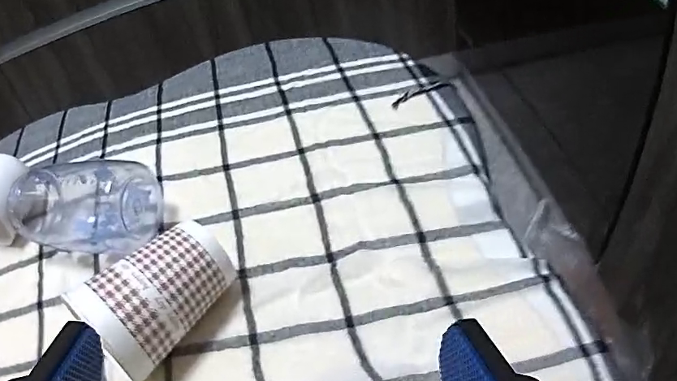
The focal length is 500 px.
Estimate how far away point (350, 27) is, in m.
1.027
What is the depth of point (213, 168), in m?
0.417
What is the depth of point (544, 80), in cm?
68.0
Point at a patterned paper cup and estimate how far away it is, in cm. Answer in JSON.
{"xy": [152, 296], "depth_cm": 27.2}
